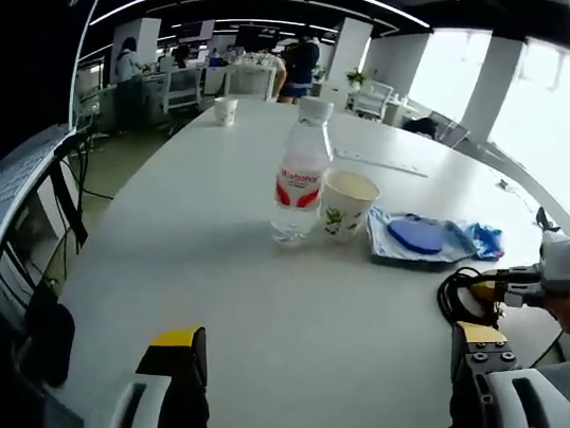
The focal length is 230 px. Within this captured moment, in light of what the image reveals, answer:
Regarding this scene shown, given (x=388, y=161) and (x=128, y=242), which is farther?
(x=388, y=161)

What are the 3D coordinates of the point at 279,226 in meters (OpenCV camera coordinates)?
(-0.007, 0.014, 0.268)

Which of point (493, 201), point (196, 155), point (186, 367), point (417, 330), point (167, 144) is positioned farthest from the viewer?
point (493, 201)

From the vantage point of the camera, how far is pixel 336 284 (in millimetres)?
244

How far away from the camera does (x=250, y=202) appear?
0.345 meters

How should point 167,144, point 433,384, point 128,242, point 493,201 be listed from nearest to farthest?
point 433,384 < point 128,242 < point 167,144 < point 493,201

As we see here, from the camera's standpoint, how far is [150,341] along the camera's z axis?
16.3 cm

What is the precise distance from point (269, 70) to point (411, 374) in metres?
2.058

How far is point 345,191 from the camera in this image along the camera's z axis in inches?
11.33

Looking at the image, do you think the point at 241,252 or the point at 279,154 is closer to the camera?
the point at 241,252

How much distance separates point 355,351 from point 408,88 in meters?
4.618

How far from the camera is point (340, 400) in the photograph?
0.140 metres

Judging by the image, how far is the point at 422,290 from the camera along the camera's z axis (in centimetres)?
24.2

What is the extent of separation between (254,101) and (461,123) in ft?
9.585

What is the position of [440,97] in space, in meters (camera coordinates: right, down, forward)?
(2.366, -1.965, 2.614)

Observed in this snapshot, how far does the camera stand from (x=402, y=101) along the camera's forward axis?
2.925 meters

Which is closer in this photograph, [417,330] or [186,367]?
[186,367]

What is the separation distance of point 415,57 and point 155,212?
484.7 centimetres

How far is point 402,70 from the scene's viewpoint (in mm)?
3440

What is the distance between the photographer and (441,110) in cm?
262.4

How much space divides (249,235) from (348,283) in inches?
5.45

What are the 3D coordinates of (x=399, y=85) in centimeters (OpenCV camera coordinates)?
(216.1, -267.2, 354.4)

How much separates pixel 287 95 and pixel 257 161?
7.278 feet
